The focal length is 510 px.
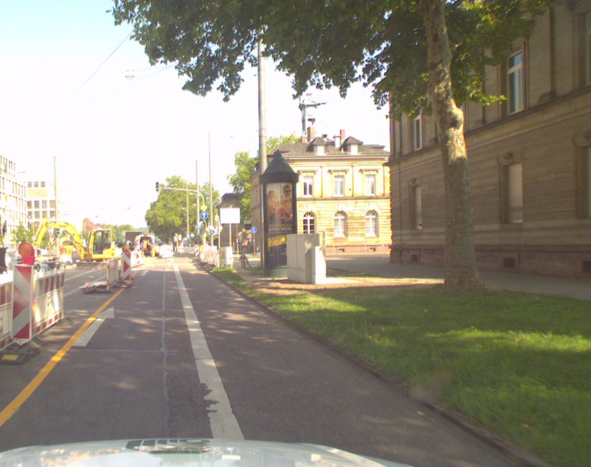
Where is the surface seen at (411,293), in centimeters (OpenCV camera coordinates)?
(245, 139, 1305)

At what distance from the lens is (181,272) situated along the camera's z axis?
1081 inches

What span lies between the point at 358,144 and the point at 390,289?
45633 mm

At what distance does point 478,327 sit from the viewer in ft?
28.6

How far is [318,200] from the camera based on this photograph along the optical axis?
57.4 m

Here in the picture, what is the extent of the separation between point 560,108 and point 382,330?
1304cm

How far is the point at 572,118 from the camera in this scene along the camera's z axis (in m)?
18.2

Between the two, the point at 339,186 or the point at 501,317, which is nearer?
the point at 501,317

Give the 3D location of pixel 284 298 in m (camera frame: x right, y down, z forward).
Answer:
(-0.43, 1.61, 13.19)

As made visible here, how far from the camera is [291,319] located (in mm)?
10315

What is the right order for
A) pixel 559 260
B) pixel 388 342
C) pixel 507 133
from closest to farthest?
pixel 388 342, pixel 559 260, pixel 507 133

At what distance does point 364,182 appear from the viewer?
2314 inches

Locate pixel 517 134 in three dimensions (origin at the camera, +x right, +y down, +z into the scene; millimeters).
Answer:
(7207, -3377, 20500)

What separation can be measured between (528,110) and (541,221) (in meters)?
3.66

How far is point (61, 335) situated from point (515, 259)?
17170 millimetres

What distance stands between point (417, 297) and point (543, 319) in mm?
3416

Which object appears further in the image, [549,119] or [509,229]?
[509,229]

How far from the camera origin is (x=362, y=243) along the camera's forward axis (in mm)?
58497

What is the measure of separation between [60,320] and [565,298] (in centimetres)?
981

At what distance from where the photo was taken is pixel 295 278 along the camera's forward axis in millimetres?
18884

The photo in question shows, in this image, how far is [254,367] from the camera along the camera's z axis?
652cm

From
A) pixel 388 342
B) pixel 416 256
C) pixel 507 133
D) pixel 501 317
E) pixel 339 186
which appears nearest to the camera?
pixel 388 342
